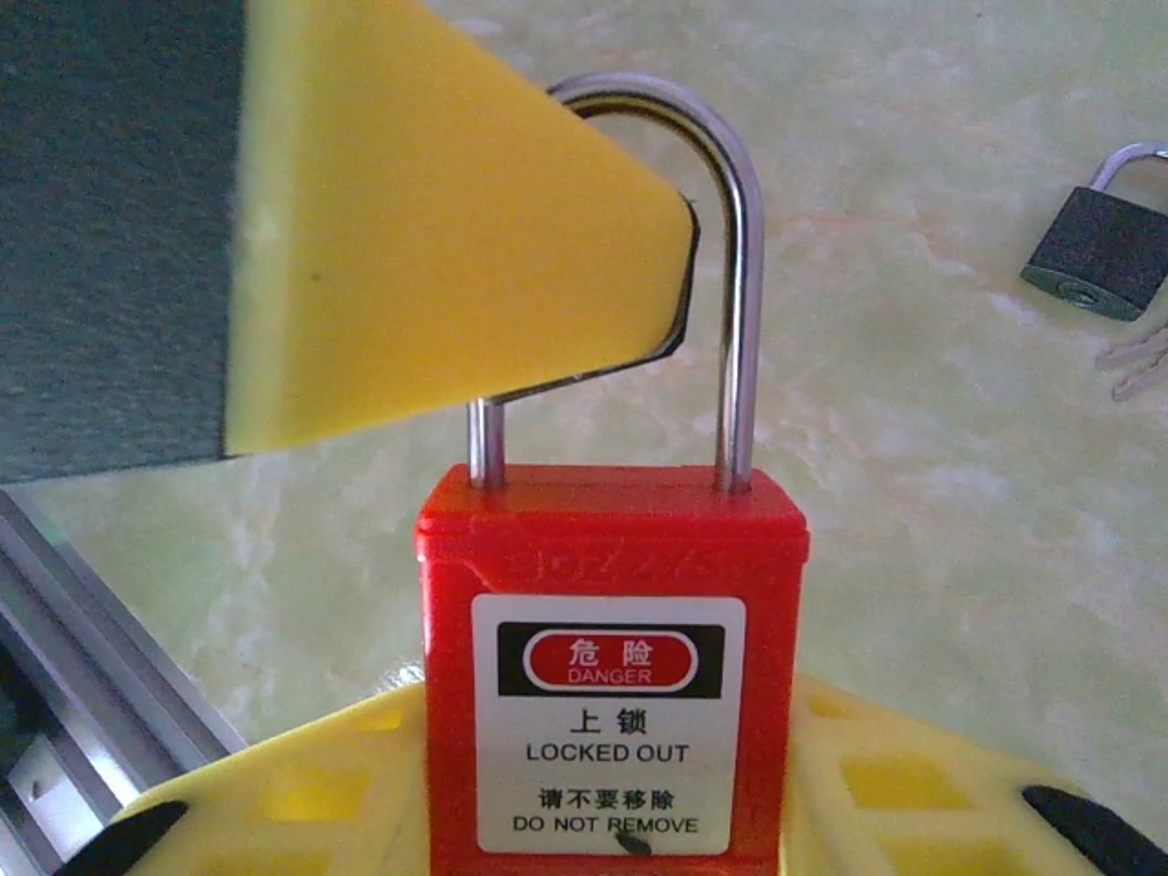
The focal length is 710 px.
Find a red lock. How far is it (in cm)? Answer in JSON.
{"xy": [614, 606], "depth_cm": 6.9}
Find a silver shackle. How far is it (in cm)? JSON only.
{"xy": [643, 95], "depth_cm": 7.5}
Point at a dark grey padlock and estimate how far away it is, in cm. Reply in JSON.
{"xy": [1101, 260], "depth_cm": 19.4}
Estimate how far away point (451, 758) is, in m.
0.073
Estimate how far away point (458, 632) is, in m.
0.070
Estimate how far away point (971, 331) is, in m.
0.210
